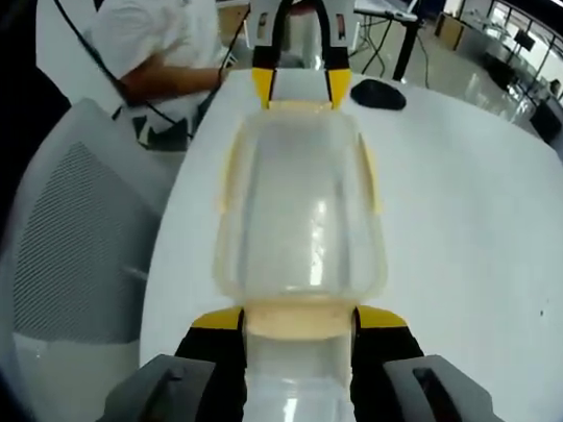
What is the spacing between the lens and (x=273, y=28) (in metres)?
0.145

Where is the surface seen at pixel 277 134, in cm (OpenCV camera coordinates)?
(-0.5, -7.9, 22.2)

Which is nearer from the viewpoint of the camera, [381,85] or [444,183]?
[444,183]

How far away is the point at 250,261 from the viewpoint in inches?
6.87

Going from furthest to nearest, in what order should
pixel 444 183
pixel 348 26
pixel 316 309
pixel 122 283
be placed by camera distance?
pixel 444 183 > pixel 122 283 > pixel 348 26 > pixel 316 309

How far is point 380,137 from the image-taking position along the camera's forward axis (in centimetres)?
29.2

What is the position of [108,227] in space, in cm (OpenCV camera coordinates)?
(-20.3, 2.1, 20.0)

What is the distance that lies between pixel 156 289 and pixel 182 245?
0.061 m

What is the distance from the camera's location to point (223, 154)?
286 mm

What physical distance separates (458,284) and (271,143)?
270 millimetres

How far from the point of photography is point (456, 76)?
1.872 metres

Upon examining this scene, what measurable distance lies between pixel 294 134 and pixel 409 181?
16.3 cm

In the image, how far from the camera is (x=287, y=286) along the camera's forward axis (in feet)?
0.535

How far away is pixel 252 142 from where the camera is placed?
223 mm

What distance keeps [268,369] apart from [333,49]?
0.300 m

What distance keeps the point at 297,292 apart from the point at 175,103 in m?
0.563

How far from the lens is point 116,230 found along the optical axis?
210mm

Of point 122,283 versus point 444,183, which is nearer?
point 122,283

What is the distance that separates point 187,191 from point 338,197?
185mm

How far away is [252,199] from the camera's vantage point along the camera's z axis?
0.200m

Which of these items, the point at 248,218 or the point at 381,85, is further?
the point at 381,85

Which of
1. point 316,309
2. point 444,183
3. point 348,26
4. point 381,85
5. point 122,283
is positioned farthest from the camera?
point 381,85

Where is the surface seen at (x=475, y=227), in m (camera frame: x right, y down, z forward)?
(0.266, 0.026, 0.216)
